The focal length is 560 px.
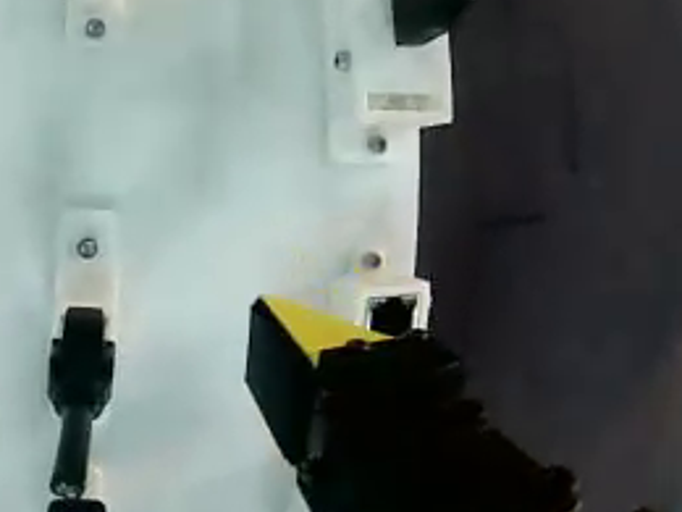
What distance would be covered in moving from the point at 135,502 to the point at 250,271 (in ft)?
0.251

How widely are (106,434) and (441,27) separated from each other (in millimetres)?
132

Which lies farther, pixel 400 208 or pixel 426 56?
pixel 400 208

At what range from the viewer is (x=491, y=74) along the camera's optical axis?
17.8 centimetres

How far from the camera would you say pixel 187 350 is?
5.63 inches

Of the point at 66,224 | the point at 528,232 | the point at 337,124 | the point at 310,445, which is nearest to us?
the point at 310,445

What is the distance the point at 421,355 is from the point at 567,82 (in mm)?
150

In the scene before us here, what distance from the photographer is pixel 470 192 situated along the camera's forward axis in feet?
0.588

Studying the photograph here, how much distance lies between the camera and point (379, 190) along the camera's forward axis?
0.517ft

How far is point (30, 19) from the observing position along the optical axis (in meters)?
0.112

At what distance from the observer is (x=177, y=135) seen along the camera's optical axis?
0.436ft

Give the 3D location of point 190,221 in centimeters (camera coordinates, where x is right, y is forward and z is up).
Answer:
(-3.8, 13.8, 0.9)

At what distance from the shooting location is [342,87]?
138mm

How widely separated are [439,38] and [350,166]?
0.042 metres

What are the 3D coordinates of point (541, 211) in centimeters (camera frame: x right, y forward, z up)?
(7.5, 19.5, 1.1)

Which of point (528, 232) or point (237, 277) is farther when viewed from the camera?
point (528, 232)

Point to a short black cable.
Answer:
(77, 405)

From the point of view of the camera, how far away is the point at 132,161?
12.9 centimetres
